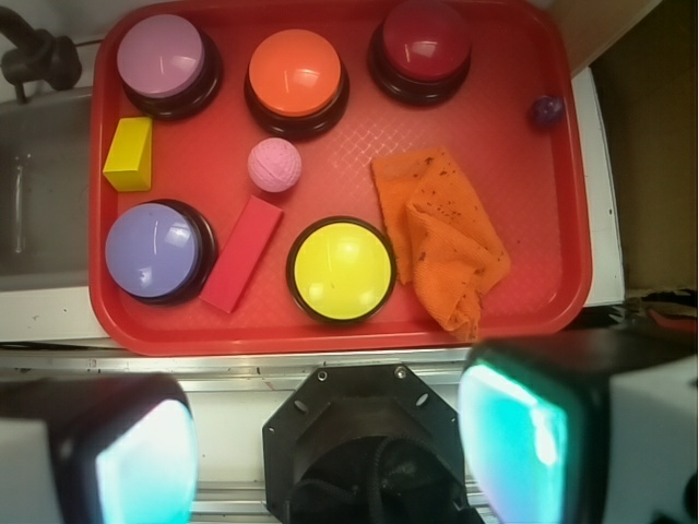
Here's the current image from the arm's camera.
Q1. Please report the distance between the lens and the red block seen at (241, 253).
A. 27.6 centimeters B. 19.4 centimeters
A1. A

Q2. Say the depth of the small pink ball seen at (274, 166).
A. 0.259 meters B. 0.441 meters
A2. A

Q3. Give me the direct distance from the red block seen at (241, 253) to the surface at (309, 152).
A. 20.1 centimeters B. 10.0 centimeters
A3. B

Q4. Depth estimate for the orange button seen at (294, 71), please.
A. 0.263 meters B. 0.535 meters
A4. A

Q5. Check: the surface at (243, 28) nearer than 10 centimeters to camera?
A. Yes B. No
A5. B

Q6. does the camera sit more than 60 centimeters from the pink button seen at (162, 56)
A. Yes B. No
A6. B

